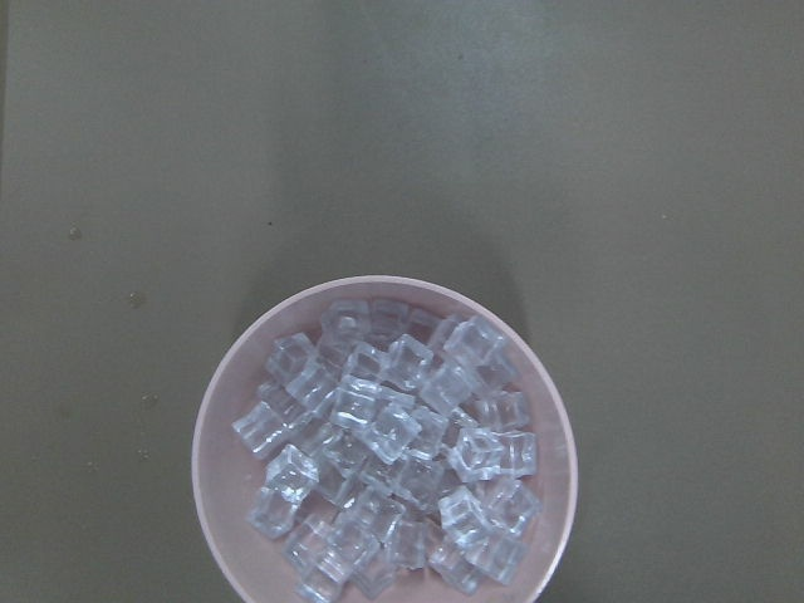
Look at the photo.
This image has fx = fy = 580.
<question>Planning a pinch grasp on the ice at x=292, y=474: how wide is it in centimetres? Answer in JSON.</question>
<answer>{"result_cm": 2.7}</answer>
<question>For this image, determine the depth of the ice at x=292, y=474. Report lengths in centimetres. Answer in JSON.</question>
<answer>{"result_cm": 33.1}</answer>
